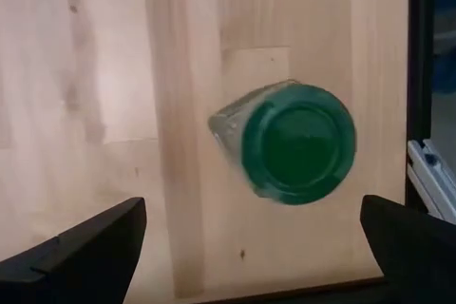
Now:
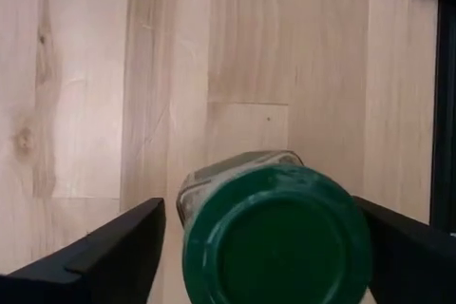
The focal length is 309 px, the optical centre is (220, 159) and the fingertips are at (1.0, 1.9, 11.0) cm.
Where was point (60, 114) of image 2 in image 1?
[99, 74]
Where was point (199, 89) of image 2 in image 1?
[212, 41]
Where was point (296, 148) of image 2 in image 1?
[297, 81]
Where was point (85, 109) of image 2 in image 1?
[119, 68]
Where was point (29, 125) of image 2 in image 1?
[75, 86]
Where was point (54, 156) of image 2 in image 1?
[99, 110]
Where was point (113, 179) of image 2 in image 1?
[150, 123]
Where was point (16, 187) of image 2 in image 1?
[73, 137]
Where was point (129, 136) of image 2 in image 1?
[159, 87]
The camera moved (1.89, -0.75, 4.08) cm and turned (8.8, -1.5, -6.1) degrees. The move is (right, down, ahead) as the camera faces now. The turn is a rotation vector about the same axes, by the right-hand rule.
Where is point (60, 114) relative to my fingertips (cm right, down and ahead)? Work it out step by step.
Same point in image 1: (99, 74)
Lens distortion: small
With the camera's turn undone = (99, 74) rotated by (-8.8, 1.5, 6.1) degrees = (119, 113)
Disparity in x = 119 - 60 = 59 px
Pixels from centre = 119 - 220 = -101 px
Depth = (focal length * move right - pixels from centre * move ahead) / disparity = (309 * 1.89 - (-101) * 4.08) / 59 = (584.01 - (-412.08)) / 59 = 996.09 / 59 = 16.9 cm
Right of the camera = (x - centre x) * depth / focal length = (60 - 220) * 16.9 / 309 = -8.8 cm
Down from the camera = (y - centre y) * depth / focal length = (114 - 159) * 16.9 / 309 = -2.5 cm
Offset = (right, down, depth) - fingertips = (-8.8, -2.5, 16.9) - (1.0, 1.9, 11.0) = (-9.8, -4.4, 5.9) cm
Is that point where the fingertips would close? no
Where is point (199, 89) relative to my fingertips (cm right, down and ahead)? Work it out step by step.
Same point in image 1: (212, 41)
Lens distortion: small
With the camera's turn undone = (212, 41) rotated by (-8.8, 1.5, 6.1) degrees = (230, 93)
Disparity in x = 230 - 199 = 31 px
Pixels from centre = 230 - 220 = 10 px
Depth = (focal length * move right - pixels from centre * move ahead) / disparity = (309 * 1.89 - 10 * 4.08) / 31 = (584.01 - 40.8) / 31 = 543.21 / 31 = 17.5 cm
Right of the camera = (x - centre x) * depth / focal length = (199 - 220) * 17.5 / 309 = -1.2 cm
Down from the camera = (y - centre y) * depth / focal length = (89 - 159) * 17.5 / 309 = -4.0 cm
Offset = (right, down, depth) - fingertips = (-1.2, -4.0, 17.5) - (1.0, 1.9, 11.0) = (-2.2, -5.9, 6.5) cm
Is that point where the fingertips would close? no
